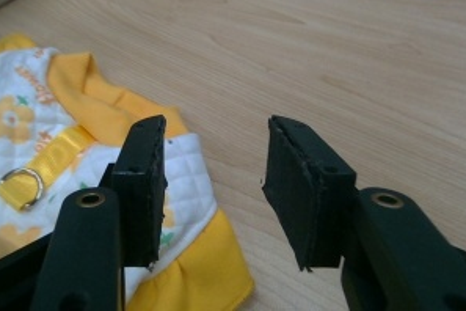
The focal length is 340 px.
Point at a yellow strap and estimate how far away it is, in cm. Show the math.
Position in the image: (18, 189)
Edge pixels: (7, 200), (84, 129)
Size in the image = √((84 - 7)² + (200 - 129)²) = 105 px
Actual size ≈ 5.5 cm
Distance = focal length · actual size / size in the image = 340 · 5.5 / 105 = 17.8 cm
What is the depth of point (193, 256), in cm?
14.9
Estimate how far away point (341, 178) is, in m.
0.07
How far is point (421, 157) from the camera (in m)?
0.18
